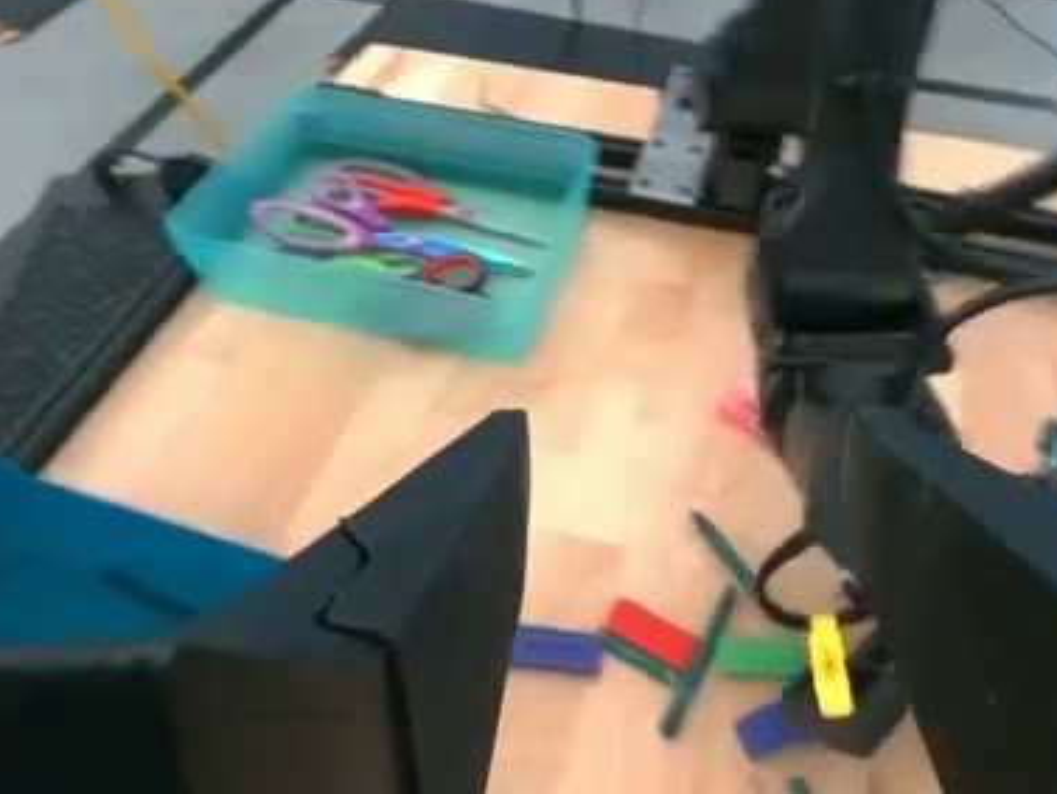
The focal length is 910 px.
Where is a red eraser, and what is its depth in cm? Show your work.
Location: (637, 627)
Endpoints: (612, 613), (694, 657)
Apparent span = √((694 - 612)² + (657 - 613)²) = 93 px
Physical span ≈ 4.7 cm
Distance = focal length · physical span / apparent span = 910 · 4.7 / 93 = 46.0 cm
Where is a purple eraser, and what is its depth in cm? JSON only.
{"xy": [550, 649], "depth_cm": 46.5}
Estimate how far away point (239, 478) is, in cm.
54.0
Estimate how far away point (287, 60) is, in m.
2.596
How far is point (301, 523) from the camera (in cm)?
52.0
